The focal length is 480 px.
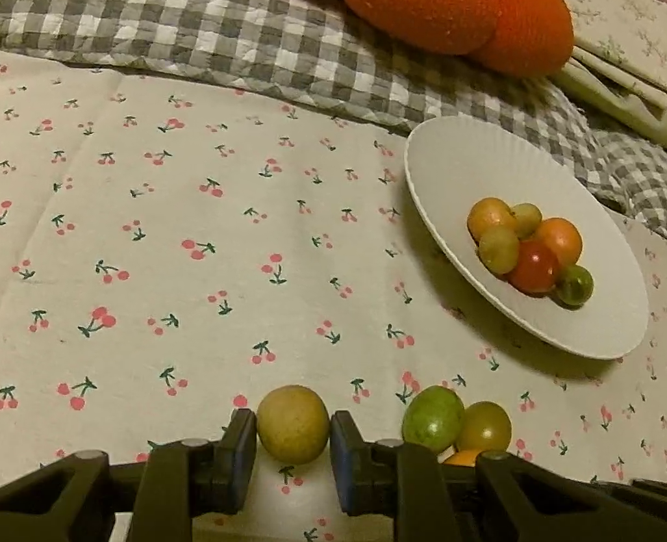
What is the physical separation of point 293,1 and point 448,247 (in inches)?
9.87

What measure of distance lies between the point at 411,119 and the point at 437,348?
0.638 feet

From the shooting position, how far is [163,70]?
317 mm

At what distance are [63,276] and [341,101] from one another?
0.239 m

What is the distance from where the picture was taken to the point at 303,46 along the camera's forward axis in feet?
1.127

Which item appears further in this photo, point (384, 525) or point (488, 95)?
point (488, 95)

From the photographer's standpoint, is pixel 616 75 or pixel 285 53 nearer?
pixel 285 53

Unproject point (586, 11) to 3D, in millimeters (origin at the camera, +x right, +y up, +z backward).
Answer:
(365, 374, -549)

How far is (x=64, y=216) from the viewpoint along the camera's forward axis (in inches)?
8.88

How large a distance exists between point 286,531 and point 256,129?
25.1 centimetres

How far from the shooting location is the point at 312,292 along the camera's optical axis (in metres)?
0.246

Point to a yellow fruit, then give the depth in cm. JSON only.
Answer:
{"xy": [292, 424], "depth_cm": 14.0}

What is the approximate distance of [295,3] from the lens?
1.157 feet

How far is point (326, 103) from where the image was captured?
1.145ft

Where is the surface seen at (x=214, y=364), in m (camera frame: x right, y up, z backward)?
(-0.052, -0.041, -0.206)

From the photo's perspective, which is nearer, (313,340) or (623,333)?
(313,340)

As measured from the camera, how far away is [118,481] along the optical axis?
0.089 meters

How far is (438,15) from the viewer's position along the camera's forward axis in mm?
327
